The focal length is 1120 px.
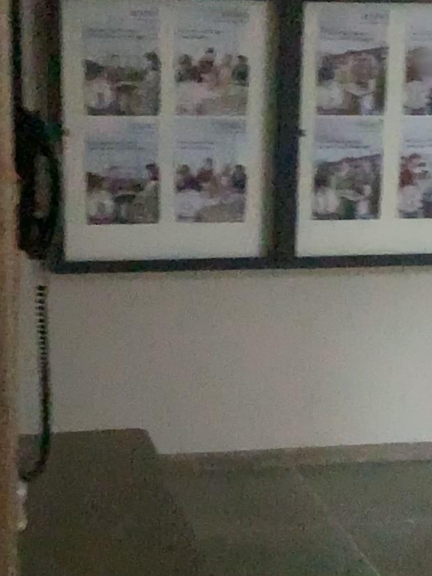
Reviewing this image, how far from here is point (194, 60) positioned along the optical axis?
14.6 feet

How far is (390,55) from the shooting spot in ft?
15.2

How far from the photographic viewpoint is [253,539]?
405 centimetres

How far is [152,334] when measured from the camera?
15.2ft

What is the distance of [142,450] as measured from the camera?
375 cm

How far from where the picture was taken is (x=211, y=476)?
15.3ft

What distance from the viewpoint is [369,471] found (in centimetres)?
479

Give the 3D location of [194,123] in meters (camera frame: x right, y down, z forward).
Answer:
(-0.08, -0.66, 4.51)

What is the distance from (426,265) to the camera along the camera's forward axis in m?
4.83

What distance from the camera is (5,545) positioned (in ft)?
3.73

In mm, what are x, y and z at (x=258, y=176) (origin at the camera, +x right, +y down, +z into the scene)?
(173, -456, 4606)
